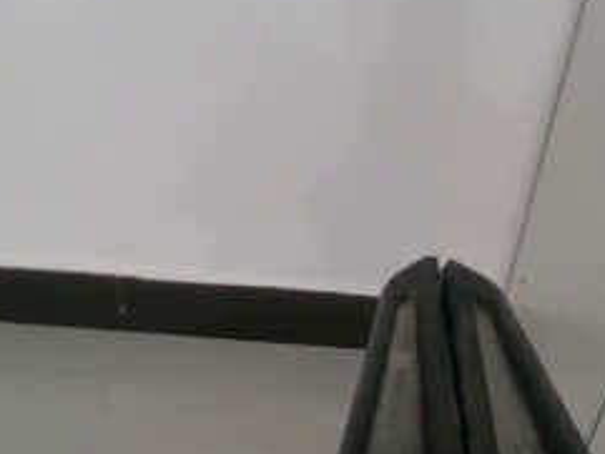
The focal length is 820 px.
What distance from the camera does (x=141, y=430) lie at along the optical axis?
77.9 cm

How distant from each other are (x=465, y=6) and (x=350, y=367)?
37.3 centimetres

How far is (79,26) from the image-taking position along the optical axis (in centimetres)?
71.3

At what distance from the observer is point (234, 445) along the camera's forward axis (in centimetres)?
77.2

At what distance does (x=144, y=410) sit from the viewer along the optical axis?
796 mm

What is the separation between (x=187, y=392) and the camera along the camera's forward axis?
0.814 meters

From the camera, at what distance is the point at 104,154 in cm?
77.1

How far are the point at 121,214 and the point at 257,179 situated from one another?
136 mm

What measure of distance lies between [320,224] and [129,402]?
0.837 ft

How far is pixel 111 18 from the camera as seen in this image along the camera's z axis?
0.709 meters

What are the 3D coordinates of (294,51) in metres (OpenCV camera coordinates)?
(-0.005, -0.146, 0.717)

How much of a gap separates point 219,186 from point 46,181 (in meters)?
0.159

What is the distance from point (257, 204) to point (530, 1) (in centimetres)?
30.5

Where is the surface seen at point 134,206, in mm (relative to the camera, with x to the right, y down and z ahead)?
(-157, -16, 798)

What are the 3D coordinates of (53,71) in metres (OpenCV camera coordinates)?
(-0.209, -0.129, 0.733)

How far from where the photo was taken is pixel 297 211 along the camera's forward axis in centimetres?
79.7

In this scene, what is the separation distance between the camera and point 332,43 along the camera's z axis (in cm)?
71.3

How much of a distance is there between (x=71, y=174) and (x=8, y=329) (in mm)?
194
